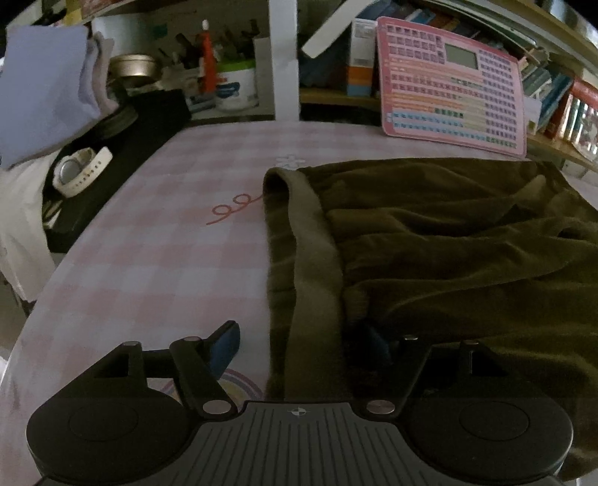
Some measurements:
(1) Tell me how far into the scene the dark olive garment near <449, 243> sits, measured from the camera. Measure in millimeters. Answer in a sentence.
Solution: The camera is separated from the dark olive garment near <449, 243> by 176 millimeters.
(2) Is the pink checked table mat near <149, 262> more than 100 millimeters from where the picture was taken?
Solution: Yes
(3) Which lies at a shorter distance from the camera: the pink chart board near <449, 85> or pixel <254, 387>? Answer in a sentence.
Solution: Between the pink chart board near <449, 85> and pixel <254, 387>, the lens is nearest to pixel <254, 387>.
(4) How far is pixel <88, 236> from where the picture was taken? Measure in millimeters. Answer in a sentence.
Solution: The camera sees pixel <88, 236> at a depth of 230 millimeters.
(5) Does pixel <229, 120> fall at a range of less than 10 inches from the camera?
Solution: No
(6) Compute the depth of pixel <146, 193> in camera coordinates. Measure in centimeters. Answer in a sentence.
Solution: Pixel <146, 193> has a depth from the camera of 27.9 centimeters.
